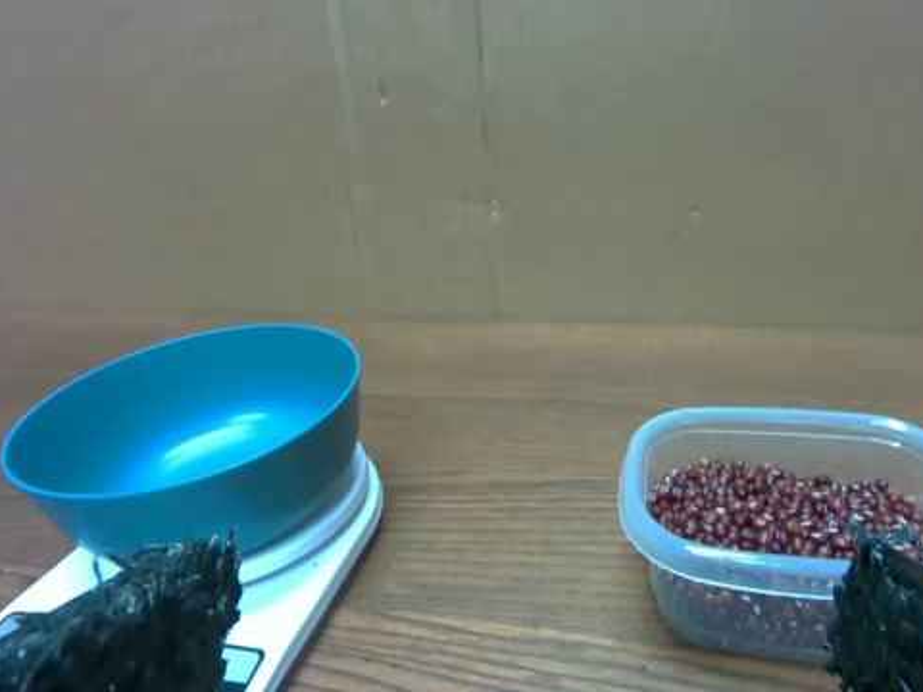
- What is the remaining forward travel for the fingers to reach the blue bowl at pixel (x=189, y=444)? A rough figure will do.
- 0.25 m
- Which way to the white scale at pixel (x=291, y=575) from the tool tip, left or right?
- Left
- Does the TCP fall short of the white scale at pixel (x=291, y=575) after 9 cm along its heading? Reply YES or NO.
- YES
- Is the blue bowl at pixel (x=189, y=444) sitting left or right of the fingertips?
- Left
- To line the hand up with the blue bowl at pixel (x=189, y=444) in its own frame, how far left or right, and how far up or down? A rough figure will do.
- Left: 0.22 m, then down: 0.15 m
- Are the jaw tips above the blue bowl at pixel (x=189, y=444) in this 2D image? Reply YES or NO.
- NO
